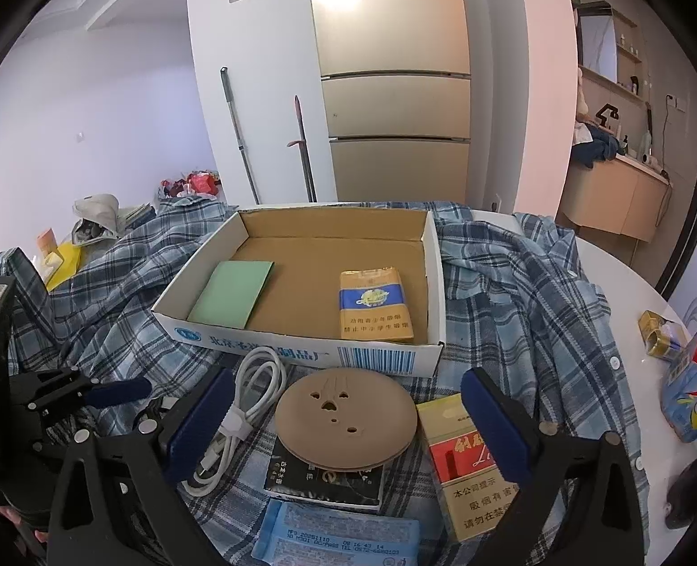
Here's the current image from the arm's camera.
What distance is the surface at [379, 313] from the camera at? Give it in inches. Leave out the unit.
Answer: 8.1
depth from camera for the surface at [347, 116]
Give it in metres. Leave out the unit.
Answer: 0.869
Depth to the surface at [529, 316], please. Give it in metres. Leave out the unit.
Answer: 0.204
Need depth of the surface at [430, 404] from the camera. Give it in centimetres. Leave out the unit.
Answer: 14.9
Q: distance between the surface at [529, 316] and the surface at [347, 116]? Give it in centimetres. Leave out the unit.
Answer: 93.2
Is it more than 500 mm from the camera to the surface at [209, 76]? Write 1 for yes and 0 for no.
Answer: 1
